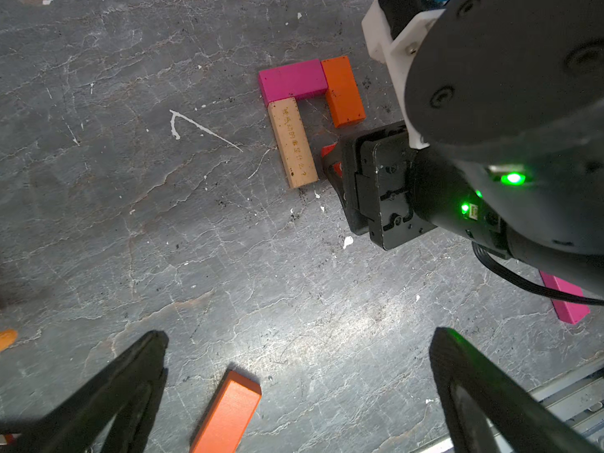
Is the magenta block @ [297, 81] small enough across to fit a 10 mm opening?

No

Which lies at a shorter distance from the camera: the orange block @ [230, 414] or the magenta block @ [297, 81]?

Of the orange block @ [230, 414] and the magenta block @ [297, 81], the one in front from the camera's view is the orange block.

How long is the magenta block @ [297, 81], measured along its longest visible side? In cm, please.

The longest visible dimension of the magenta block @ [297, 81] is 6.2 cm.

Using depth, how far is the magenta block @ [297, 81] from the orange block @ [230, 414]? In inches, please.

In the real scene, the magenta block @ [297, 81] and the orange block @ [230, 414] are separated by 10.4 in, point to point.

